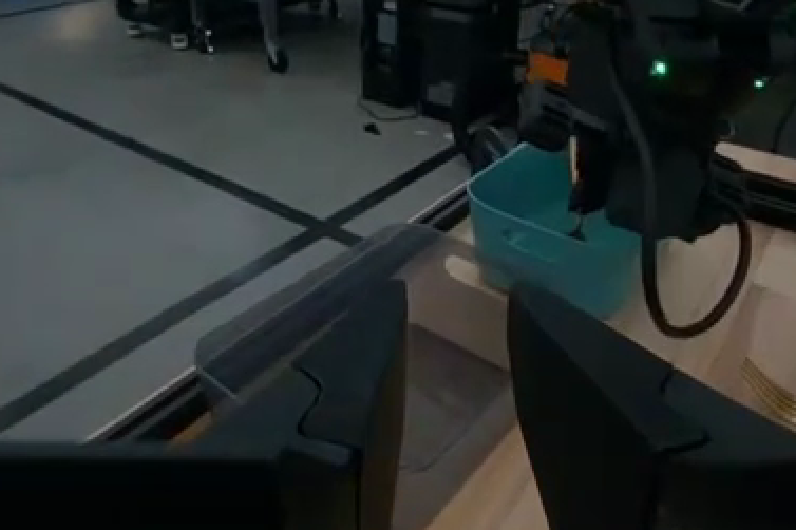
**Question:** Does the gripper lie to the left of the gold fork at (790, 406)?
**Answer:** yes

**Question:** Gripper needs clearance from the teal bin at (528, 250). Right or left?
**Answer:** left

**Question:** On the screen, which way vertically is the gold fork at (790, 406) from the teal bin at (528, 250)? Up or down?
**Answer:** down

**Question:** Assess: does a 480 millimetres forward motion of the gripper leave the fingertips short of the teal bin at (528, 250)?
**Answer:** no

